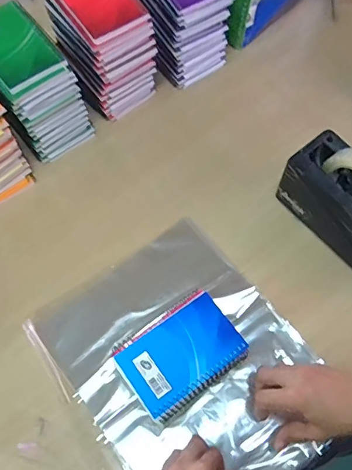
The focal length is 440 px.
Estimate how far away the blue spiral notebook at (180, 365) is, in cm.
50.9
